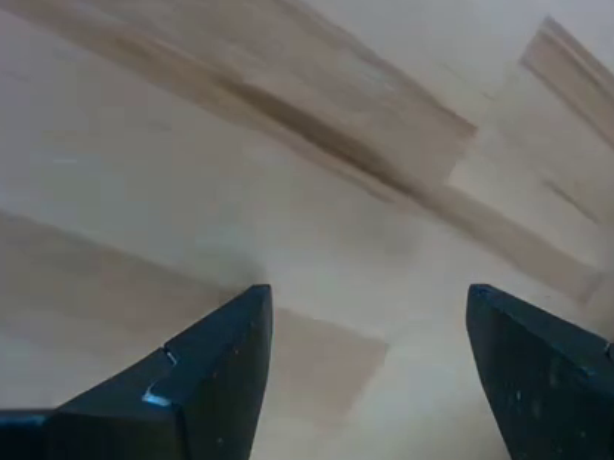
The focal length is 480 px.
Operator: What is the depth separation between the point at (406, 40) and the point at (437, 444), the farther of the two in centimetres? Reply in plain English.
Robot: Depth-wise, the point at (437, 444) exceeds the point at (406, 40) by 5 cm.
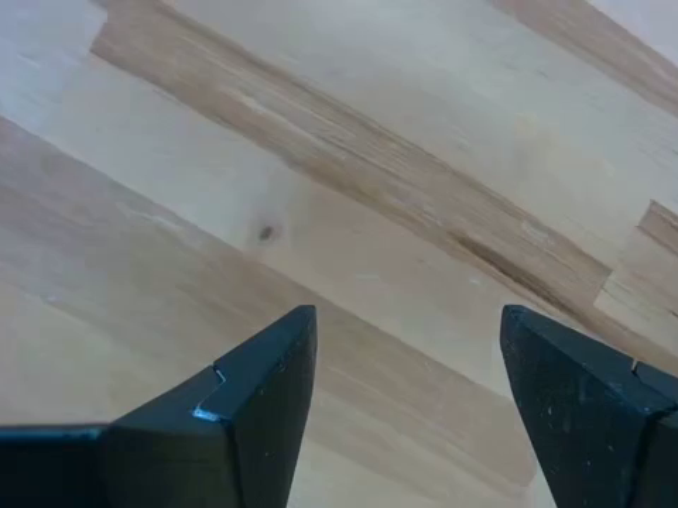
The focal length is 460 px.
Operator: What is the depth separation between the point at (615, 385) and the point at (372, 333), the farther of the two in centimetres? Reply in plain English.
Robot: Depth-wise, the point at (372, 333) exceeds the point at (615, 385) by 9 cm.
